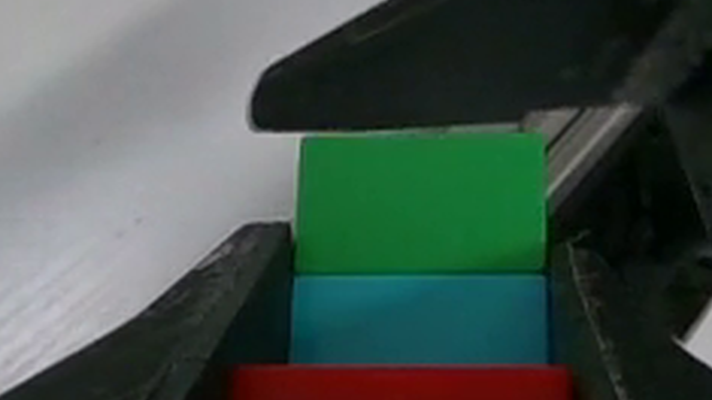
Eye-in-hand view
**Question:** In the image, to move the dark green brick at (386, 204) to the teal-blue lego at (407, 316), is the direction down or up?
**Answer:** Down.

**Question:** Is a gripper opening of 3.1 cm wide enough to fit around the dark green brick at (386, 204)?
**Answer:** Yep.

